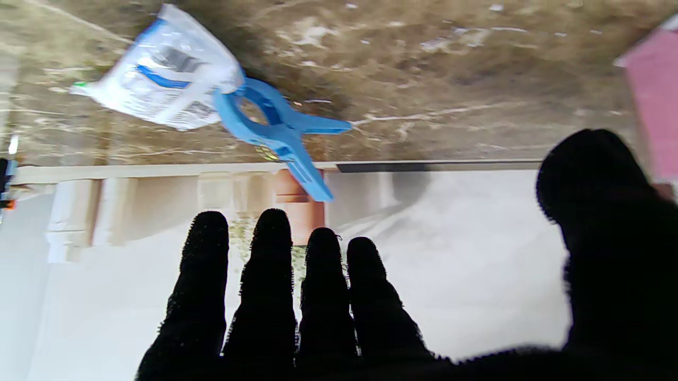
the camera and the soft refill packet at (162,87) more than 400 mm apart? No
Is it the case that pixel (517,335) is closer to the camera than the blue clip at (278,130)? No
dist the blue clip at (278,130) to the soft refill packet at (162,87), in millimeters? Approximately 97 mm
Is pixel (494,242) at less than 400 mm from the camera? No
What's the depth of pixel (497,102) in this frame, in millimeters? Approximately 308 mm
